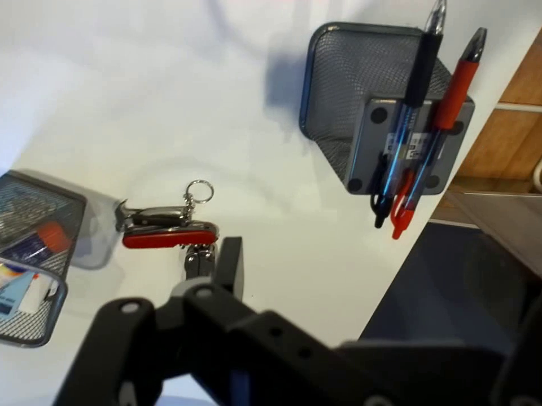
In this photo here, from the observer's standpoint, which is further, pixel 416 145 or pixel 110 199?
pixel 110 199

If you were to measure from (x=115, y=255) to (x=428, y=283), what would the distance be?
88.6 cm

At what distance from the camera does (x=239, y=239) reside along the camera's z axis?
0.152 m

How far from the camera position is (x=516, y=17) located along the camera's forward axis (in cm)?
32.1

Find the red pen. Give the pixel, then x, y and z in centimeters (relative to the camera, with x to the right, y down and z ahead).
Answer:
(458, 93), at (10.2, -6.0, 22.4)

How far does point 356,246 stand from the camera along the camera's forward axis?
45.4cm

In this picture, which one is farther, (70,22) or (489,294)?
(70,22)

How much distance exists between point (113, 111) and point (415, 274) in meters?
0.973

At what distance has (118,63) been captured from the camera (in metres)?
0.318

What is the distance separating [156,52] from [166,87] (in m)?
0.028

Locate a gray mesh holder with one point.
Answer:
(333, 67)

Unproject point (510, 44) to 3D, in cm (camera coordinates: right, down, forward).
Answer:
(19.3, -12.9, 33.3)

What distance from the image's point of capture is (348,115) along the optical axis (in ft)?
1.147

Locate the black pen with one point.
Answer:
[424, 67]

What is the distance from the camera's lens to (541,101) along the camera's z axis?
1.204 meters

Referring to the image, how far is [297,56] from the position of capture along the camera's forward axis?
0.325m

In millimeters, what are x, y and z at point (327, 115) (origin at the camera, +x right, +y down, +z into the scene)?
(48, -74, 347)

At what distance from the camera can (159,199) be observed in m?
0.397

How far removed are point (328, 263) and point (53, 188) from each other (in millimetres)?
287
